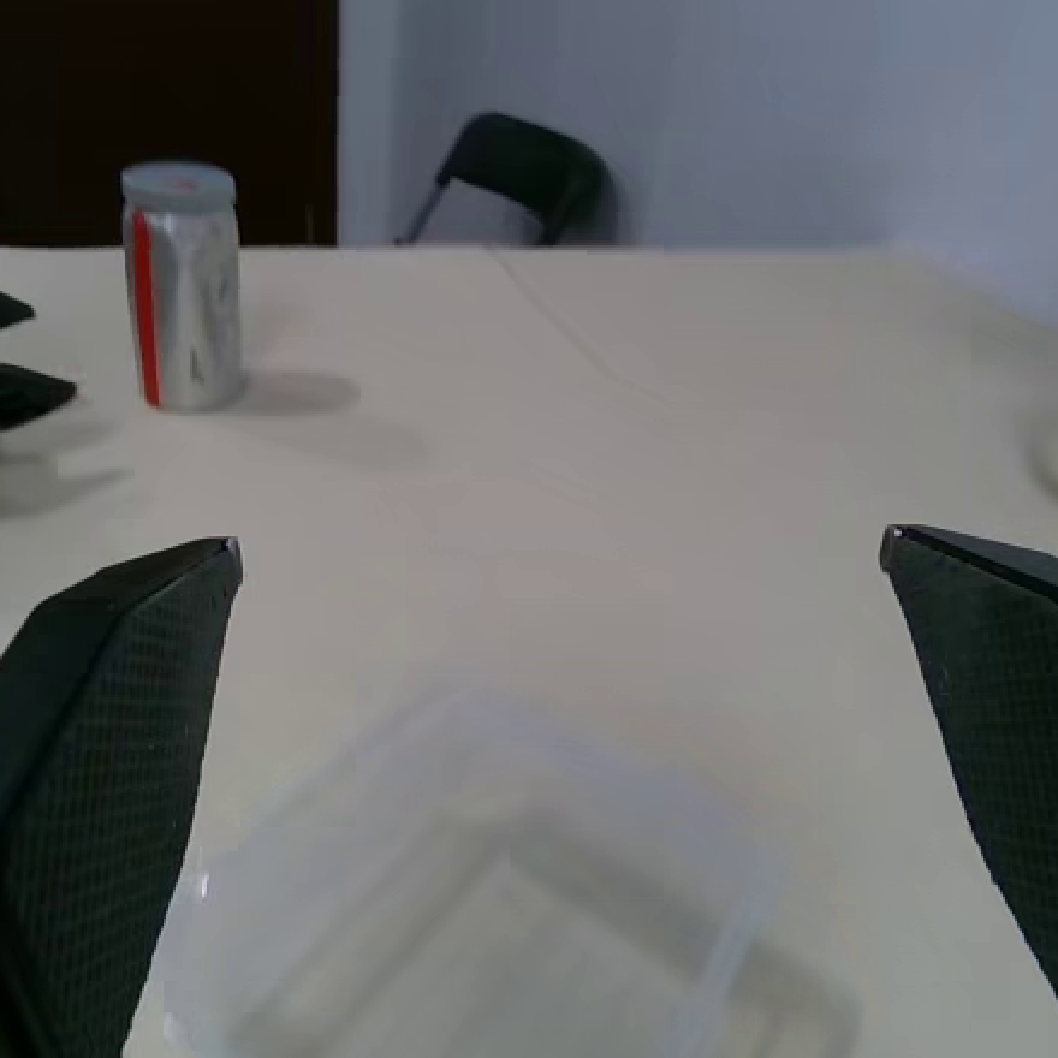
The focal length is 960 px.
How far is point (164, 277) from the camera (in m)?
0.424
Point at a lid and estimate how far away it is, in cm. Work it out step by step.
Pixel: (176, 186)
Opposite edges: (123, 186), (234, 186)
Apparent size = 234 - 123 = 111 px
True size: about 4.7 cm
Depth = focal length * true size / apparent size = 960 * 4.7 / 111 = 40.6 cm
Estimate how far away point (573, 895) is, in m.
0.257
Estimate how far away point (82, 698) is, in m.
0.065
